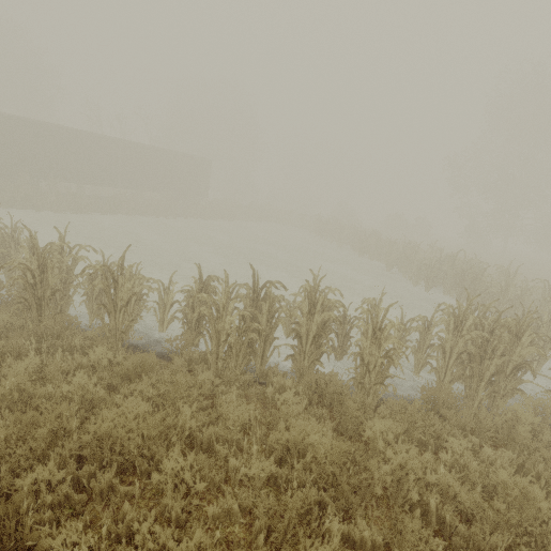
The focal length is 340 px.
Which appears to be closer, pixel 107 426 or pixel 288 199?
pixel 107 426

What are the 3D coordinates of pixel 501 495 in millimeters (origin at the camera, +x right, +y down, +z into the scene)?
(2652, 2595, 3918)

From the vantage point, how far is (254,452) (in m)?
3.99

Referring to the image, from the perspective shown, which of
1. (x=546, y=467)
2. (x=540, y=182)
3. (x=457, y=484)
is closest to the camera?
(x=457, y=484)

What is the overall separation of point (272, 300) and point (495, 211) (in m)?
32.3

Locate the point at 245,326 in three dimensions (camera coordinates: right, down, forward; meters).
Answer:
(-0.50, 0.87, 5.70)

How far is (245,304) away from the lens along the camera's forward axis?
20.9 feet

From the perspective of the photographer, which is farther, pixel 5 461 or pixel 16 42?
pixel 16 42

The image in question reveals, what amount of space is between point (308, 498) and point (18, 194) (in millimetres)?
25260

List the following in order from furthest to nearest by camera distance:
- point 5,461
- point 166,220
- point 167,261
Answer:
1. point 166,220
2. point 167,261
3. point 5,461

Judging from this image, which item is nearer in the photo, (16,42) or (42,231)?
(42,231)

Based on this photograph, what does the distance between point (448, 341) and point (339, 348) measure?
214 cm

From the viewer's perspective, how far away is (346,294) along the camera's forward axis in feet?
46.3

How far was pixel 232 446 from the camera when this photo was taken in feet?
14.3

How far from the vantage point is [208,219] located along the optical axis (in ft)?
107

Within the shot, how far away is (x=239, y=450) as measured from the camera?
436 cm

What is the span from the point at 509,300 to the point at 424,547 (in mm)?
11092

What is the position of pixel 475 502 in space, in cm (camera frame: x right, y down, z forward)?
(228, 259, 380)

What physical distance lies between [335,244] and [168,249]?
48.8 feet
